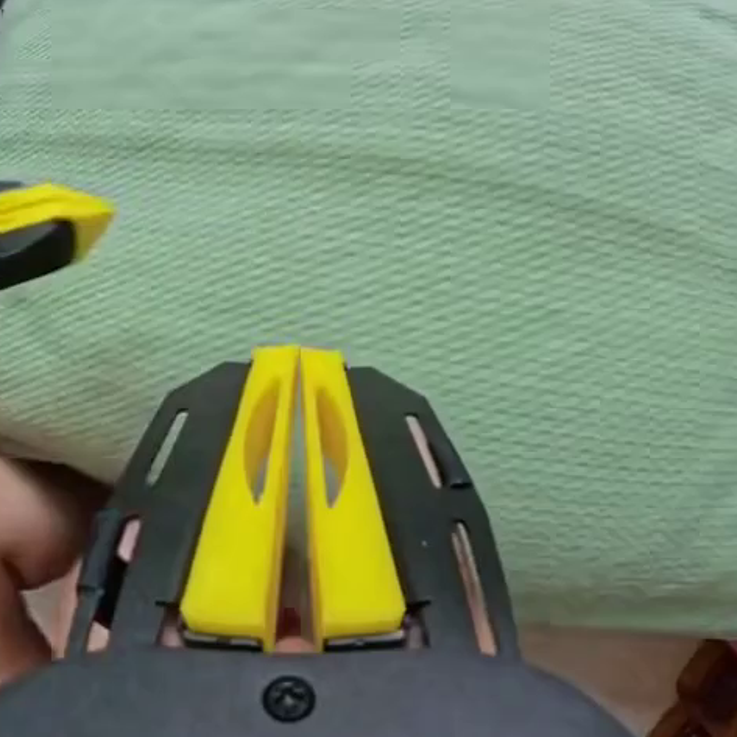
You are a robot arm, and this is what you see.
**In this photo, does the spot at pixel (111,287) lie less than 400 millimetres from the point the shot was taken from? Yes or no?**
yes

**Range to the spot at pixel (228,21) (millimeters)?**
205 millimetres

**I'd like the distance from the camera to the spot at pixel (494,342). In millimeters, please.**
205 millimetres

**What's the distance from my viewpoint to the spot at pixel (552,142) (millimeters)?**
198 millimetres

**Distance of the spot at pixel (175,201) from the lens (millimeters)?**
212 millimetres

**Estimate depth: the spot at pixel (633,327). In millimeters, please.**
201 millimetres

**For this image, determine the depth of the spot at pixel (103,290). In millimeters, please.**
213 millimetres

